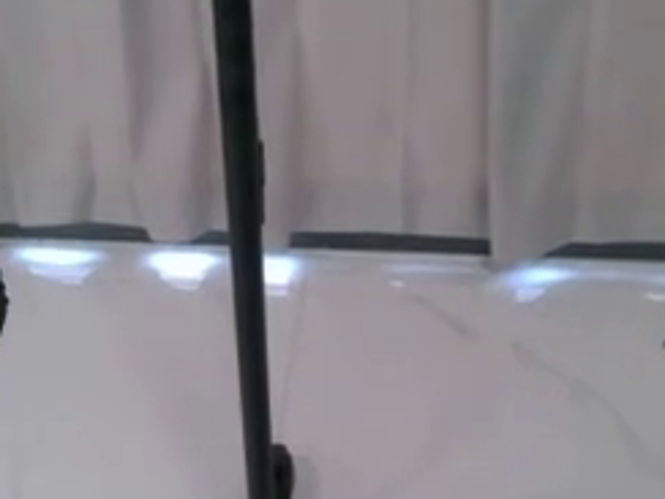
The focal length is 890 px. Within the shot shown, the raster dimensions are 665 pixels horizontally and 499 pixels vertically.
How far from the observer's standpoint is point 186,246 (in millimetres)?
1454

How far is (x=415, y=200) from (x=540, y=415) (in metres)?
0.43

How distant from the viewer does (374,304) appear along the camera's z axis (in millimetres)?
1352

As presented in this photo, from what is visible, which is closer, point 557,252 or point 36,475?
point 36,475

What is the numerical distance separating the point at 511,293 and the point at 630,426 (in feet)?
1.03

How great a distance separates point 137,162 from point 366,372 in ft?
1.67

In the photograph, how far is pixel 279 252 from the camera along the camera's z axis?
4.670 ft

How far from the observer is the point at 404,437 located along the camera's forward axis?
1110 millimetres

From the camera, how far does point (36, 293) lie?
4.512 feet

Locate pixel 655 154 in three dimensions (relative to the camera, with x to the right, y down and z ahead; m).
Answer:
(0.487, -0.141, 1.391)

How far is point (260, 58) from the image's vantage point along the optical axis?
52.54 inches

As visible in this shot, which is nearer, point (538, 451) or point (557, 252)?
point (538, 451)

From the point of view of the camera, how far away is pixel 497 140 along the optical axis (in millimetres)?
1331

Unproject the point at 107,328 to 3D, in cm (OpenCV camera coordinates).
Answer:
(-33.4, 11.9, 129.5)

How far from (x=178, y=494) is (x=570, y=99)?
805mm

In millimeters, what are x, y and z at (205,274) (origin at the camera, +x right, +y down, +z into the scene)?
(-205, 42, 1422)

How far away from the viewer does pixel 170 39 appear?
4.300 feet

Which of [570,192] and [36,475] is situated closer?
[36,475]

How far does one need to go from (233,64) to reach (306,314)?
0.85 m

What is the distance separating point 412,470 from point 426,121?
22.61 inches

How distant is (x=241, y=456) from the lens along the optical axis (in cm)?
108.0
